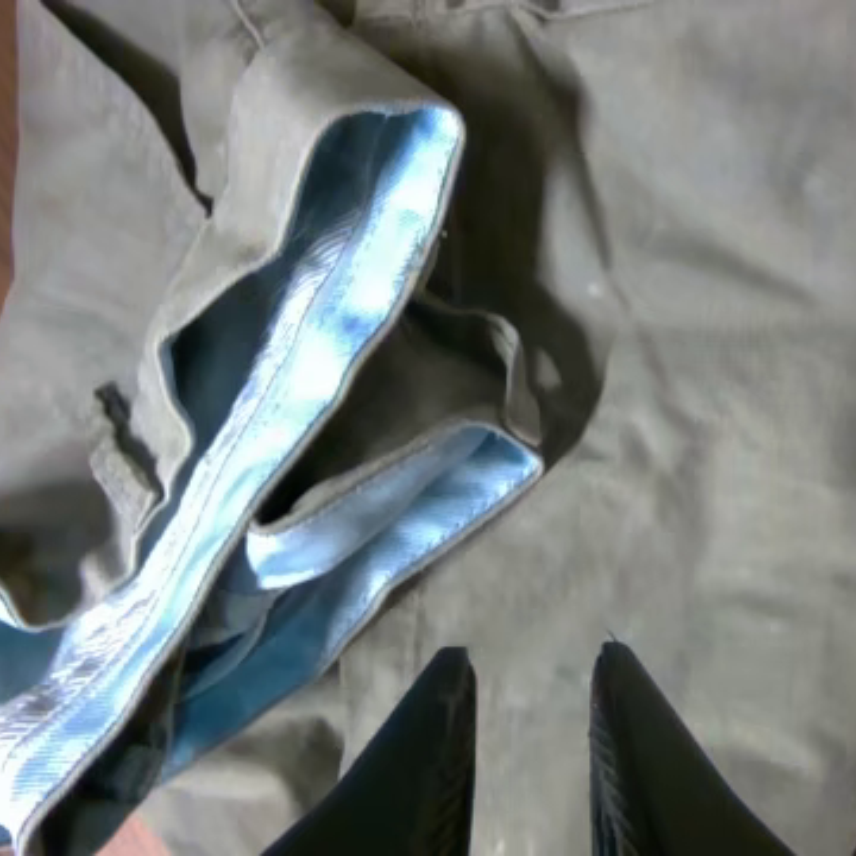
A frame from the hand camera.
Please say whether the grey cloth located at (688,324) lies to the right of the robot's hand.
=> yes
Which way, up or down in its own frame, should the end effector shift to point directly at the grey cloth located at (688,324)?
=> up
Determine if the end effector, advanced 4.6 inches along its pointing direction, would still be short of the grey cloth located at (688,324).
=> no
